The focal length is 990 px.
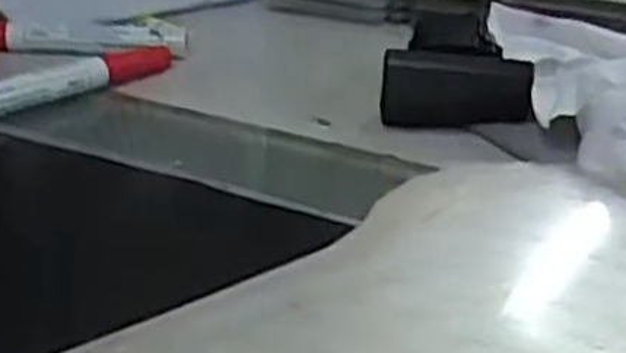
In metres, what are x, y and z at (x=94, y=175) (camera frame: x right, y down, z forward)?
(-0.097, 0.000, 0.438)

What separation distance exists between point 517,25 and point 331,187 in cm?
14.6

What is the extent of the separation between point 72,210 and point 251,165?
0.10 meters

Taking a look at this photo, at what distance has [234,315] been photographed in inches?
11.96

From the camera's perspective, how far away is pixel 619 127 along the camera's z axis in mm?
411

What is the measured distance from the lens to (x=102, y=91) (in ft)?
1.64

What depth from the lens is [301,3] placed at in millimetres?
622

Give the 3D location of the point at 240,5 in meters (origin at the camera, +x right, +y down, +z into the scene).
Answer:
(-0.047, -0.110, 0.633)

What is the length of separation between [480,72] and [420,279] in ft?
0.54

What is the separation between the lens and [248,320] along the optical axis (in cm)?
30.2

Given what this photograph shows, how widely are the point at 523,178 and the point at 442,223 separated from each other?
2.28 inches

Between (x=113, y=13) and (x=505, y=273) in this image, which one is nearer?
(x=505, y=273)

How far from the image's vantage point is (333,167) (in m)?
0.44

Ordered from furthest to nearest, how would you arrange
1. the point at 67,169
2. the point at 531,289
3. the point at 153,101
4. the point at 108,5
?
1. the point at 108,5
2. the point at 153,101
3. the point at 67,169
4. the point at 531,289

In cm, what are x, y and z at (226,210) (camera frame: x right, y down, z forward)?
(-3.6, 1.4, 40.9)

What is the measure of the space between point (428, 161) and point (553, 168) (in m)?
0.06

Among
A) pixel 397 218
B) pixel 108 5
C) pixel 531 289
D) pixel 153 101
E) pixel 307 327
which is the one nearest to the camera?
pixel 307 327

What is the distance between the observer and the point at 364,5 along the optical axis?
2.018 ft

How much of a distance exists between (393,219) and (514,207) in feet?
0.16

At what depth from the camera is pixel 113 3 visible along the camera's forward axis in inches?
23.64

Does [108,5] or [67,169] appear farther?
[108,5]

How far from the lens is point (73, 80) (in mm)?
475

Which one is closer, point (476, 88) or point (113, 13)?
point (476, 88)
